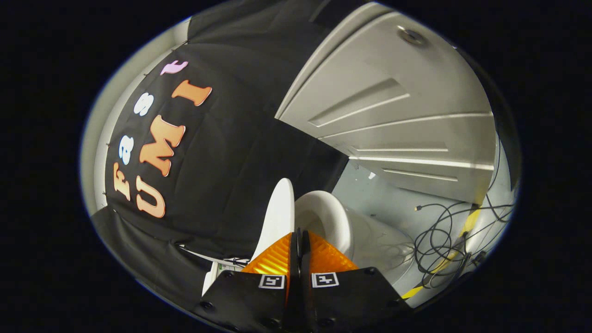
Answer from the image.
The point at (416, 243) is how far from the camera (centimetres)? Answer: 32.3
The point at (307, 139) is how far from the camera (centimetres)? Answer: 110.4
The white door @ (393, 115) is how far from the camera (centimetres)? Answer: 13.5
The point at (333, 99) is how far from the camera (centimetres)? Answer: 16.5
